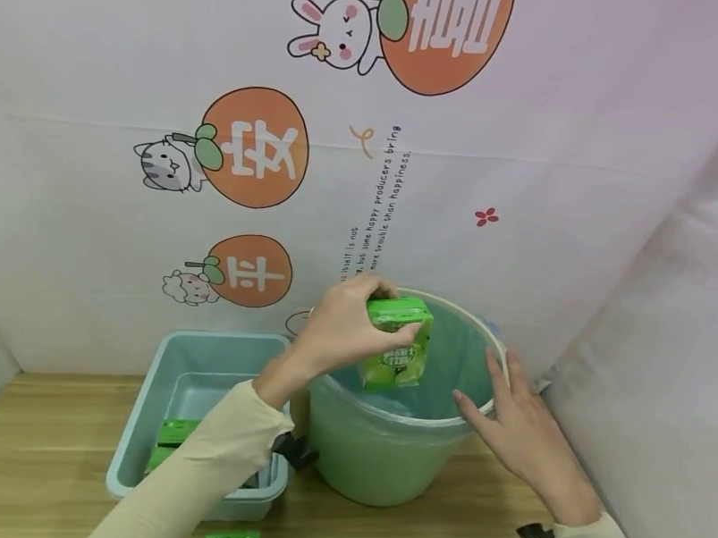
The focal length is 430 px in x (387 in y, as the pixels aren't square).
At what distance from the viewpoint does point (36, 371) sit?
0.745 m

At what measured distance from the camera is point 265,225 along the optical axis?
55.4 cm

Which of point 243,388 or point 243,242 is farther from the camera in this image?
point 243,242

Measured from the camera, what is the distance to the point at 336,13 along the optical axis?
1.305ft

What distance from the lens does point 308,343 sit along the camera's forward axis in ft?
1.222

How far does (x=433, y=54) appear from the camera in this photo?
43.4 centimetres

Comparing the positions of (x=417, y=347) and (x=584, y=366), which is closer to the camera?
(x=417, y=347)

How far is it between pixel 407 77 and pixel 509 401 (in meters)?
0.406

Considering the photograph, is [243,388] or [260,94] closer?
[243,388]

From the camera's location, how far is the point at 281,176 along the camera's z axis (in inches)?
19.95

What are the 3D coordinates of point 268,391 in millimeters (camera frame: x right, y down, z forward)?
(-78, 116, 358)

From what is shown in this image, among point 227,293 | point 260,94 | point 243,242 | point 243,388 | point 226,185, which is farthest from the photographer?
point 227,293

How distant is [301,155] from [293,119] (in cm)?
4.5

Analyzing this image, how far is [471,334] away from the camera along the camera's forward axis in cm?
63.5

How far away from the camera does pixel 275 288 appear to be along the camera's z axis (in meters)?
0.638

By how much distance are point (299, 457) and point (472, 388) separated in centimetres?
34.3

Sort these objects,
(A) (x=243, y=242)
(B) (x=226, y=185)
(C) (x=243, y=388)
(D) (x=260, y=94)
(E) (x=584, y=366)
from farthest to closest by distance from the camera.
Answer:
(E) (x=584, y=366)
(A) (x=243, y=242)
(B) (x=226, y=185)
(D) (x=260, y=94)
(C) (x=243, y=388)

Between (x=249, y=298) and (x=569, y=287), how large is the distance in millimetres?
504

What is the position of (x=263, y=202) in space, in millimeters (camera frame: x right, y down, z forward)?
(-122, -93, 528)

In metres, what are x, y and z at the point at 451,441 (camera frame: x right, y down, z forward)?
(0.100, 0.210, 0.481)

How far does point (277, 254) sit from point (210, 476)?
331mm

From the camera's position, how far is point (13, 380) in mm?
721

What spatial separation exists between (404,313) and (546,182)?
1.016 feet
